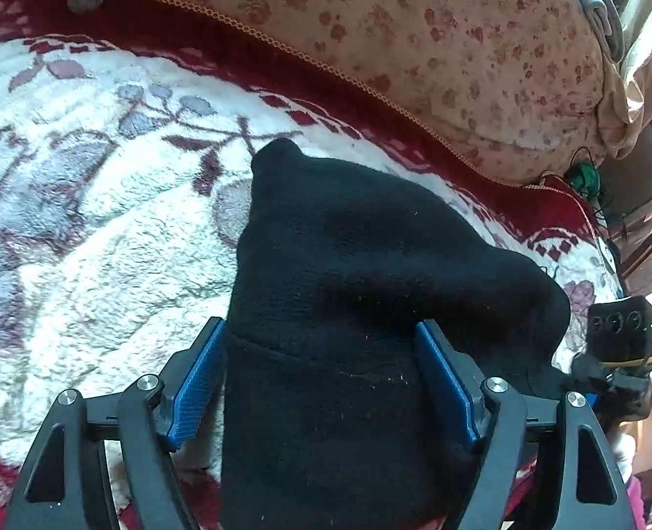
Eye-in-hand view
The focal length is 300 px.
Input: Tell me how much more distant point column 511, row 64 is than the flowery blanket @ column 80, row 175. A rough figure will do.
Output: 28 cm
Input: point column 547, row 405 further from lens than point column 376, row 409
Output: no
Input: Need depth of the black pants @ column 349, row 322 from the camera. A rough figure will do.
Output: 11 cm
